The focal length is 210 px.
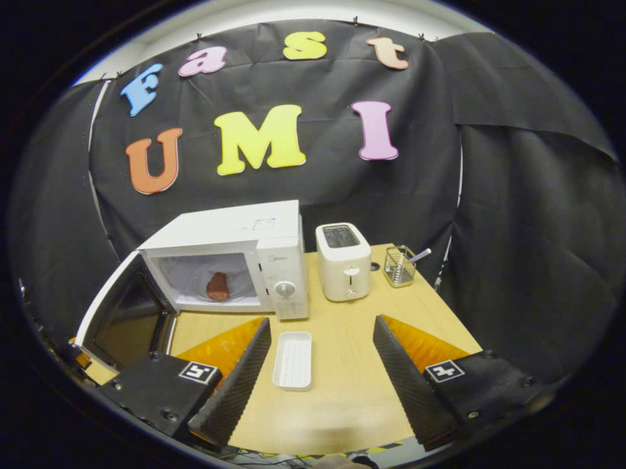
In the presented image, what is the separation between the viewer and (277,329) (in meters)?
0.45

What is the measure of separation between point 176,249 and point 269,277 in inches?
8.95

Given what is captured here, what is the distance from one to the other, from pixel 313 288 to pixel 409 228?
579 mm

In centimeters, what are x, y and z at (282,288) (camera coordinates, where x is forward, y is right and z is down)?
(40.2, -6.2, 12.2)

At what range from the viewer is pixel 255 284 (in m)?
0.44

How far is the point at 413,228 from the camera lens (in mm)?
892

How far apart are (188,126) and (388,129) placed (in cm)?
82.7

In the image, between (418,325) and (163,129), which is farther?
(163,129)

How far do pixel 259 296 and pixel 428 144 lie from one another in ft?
3.05

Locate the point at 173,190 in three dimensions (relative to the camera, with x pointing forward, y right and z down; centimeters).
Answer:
(72.7, -59.4, -21.8)

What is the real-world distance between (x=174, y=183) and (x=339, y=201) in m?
0.71

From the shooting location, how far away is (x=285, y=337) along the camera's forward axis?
403 millimetres

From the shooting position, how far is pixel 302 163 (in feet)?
2.56

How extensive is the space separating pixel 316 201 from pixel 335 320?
1.758 feet

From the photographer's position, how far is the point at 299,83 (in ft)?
2.10

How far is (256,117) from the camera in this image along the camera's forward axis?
2.289 ft

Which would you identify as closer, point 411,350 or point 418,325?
point 411,350

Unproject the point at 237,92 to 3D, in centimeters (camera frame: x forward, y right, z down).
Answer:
(63.4, -31.7, -68.3)

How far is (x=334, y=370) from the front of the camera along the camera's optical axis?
33.0 centimetres

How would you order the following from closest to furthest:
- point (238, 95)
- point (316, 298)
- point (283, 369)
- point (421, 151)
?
1. point (283, 369)
2. point (316, 298)
3. point (238, 95)
4. point (421, 151)

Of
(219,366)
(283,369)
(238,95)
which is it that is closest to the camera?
(219,366)

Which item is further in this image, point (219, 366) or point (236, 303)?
point (236, 303)

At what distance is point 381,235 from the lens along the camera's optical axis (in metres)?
0.90
